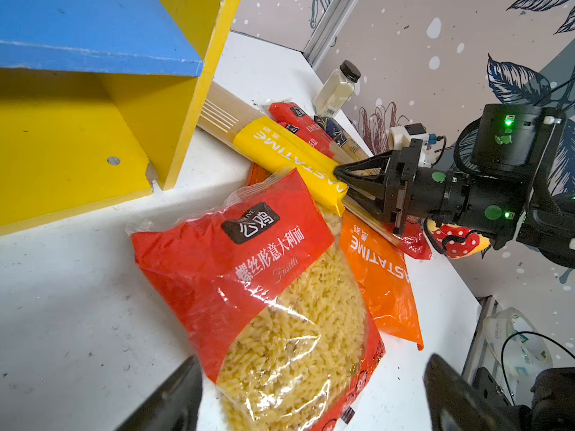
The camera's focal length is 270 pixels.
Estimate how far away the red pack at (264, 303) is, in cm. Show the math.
Actual size ≈ 19.6 cm
Edge pixels: (214, 211), (334, 429)
Apparent size = √((334 - 214)² + (429 - 211)²) = 249 px
Depth = focal length × actual size / apparent size = 270 × 19.6 / 249 = 21.3 cm
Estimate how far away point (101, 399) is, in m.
0.175
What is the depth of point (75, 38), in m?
0.133
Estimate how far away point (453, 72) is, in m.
0.548
